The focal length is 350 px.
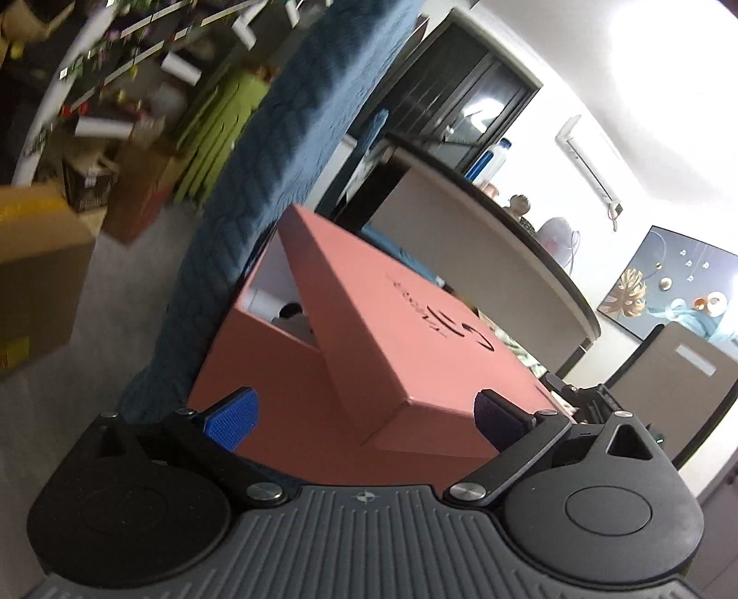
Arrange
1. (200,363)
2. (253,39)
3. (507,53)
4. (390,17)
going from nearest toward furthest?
(390,17) → (200,363) → (253,39) → (507,53)

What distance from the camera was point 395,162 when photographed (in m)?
0.659

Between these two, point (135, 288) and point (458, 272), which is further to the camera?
point (135, 288)

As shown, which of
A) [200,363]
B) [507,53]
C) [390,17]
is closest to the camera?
[390,17]

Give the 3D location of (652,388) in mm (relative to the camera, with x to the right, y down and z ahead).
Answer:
(693, 188, 607)

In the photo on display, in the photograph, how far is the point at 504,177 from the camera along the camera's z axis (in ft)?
7.716

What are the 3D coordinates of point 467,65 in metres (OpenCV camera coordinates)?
(0.770, -1.869, 2.067)

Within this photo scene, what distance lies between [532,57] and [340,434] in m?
2.981

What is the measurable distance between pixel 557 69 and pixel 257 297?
2.846 meters

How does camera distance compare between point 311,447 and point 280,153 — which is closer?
point 280,153

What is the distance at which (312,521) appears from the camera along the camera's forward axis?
52 mm

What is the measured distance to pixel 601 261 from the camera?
2605mm

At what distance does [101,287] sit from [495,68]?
9.372 feet

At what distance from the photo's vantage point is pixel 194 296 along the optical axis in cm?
22.5

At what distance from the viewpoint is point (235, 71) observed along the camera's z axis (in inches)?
49.26

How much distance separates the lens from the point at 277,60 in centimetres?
149.3

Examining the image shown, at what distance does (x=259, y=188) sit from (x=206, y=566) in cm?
20.6

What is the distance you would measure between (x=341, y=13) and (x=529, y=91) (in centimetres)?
279.8

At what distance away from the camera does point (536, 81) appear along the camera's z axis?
6.629 ft

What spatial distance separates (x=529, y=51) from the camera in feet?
6.257

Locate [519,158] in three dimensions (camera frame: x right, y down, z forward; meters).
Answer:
(1.174, -1.167, 2.294)

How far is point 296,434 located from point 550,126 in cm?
291.2

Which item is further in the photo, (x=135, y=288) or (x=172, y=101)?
(x=172, y=101)
